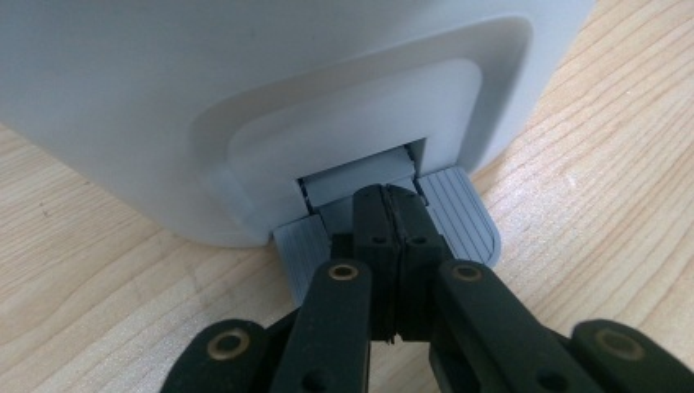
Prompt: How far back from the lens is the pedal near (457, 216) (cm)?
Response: 10.7cm

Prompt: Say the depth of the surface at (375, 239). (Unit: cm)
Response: 8.0cm

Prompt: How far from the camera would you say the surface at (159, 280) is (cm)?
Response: 12.6cm

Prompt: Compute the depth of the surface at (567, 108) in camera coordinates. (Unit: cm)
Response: 14.7cm

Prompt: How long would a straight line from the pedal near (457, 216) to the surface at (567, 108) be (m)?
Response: 0.082m

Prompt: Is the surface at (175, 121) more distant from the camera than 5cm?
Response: yes

